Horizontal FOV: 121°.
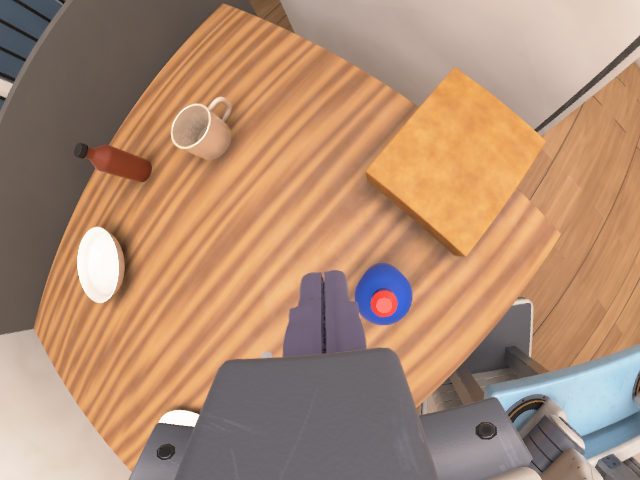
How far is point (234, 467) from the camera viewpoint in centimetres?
2.7

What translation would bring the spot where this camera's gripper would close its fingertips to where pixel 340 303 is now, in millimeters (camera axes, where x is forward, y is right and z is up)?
(-41, 6, -2)

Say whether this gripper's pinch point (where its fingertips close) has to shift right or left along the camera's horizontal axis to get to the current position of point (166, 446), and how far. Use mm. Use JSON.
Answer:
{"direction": "left", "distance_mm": 36}

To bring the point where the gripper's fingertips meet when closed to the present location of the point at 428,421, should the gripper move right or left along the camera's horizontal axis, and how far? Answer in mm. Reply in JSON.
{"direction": "right", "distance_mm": 20}

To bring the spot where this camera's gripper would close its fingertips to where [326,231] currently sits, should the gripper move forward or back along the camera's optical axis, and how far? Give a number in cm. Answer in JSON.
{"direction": "forward", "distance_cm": 35.6}

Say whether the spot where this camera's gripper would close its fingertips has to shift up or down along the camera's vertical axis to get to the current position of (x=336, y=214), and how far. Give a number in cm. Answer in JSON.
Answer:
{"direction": "up", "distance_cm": 6.9}

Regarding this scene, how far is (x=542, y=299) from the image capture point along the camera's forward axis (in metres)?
1.331

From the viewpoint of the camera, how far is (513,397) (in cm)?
41.3

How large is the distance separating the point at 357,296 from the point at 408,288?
0.200ft

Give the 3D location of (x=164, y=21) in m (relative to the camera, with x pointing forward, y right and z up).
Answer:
(0.562, -0.401, 0.563)

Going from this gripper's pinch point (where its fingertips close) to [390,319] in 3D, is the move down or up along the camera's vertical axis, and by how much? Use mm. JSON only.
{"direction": "down", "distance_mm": 67}

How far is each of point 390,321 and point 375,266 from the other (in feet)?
0.309

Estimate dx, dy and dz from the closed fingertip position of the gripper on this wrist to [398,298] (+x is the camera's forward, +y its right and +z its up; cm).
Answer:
(16.1, 8.6, -4.1)

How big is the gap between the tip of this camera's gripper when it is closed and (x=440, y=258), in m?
0.375

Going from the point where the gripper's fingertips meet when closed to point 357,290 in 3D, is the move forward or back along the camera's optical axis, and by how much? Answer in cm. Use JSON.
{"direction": "forward", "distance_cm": 18.6}

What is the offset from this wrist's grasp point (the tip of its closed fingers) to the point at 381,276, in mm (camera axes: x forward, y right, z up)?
(173, 68, -17)

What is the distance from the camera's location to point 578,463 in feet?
0.662

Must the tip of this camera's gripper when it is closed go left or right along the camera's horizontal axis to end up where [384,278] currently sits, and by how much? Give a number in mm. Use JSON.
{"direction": "right", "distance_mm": 71}

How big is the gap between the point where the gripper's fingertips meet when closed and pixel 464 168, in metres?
0.354

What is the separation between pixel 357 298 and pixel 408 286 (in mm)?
62
